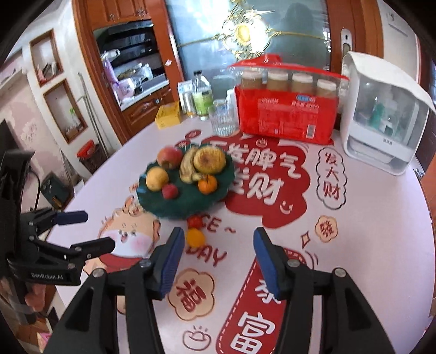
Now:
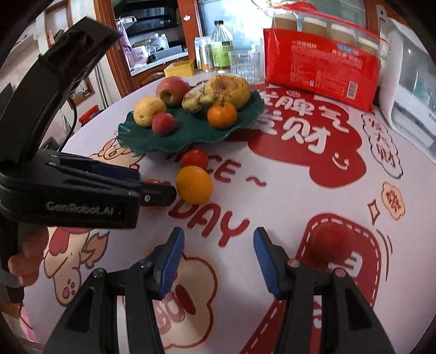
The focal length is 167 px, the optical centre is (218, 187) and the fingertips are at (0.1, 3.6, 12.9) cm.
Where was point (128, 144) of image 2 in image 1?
[148, 208]
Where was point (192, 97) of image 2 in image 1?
[186, 175]
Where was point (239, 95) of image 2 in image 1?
[218, 167]
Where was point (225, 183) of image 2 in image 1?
[213, 232]
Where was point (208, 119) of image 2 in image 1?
[199, 189]
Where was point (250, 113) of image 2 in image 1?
[226, 177]
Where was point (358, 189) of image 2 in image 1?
[295, 226]
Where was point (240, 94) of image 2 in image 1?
[218, 166]
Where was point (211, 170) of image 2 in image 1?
[205, 225]
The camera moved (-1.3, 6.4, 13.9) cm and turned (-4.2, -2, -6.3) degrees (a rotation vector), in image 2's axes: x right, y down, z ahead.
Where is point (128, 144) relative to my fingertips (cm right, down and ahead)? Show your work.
Same point in image 1: (148, 208)
Lens distortion: too large to triangulate
Depth: about 19.6 cm
Right of the camera: about -12.1 cm
Down from the camera: about -5.8 cm
Offset = (right, down, depth) - fingertips = (-12.1, -5.8, 19.6) - (0.1, 3.6, 12.9) = (-12.2, -9.4, 6.7) cm
Between the fingers? no
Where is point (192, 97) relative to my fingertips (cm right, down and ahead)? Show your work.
Same point in image 1: (186, 175)
Lens distortion: too large to triangulate
Depth: about 19.9 cm
Right of the camera: about -3.6 cm
Down from the camera: about -12.1 cm
Offset = (right, down, depth) - fingertips = (-3.6, -12.1, 19.9) - (0.1, 3.6, 12.9) = (-3.7, -15.7, 7.0) cm
Between the fingers? no
